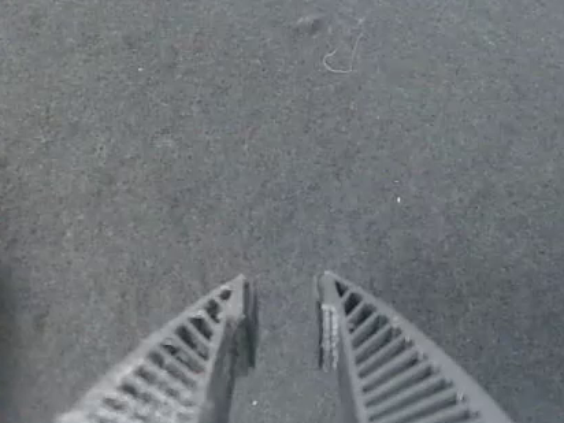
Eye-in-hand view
Point (226, 54) — depth?
Answer: 23 centimetres
does point (419, 112) sit closer to the lens than point (489, 305) does
Answer: No
what depth is point (14, 255) at
Answer: 20 centimetres
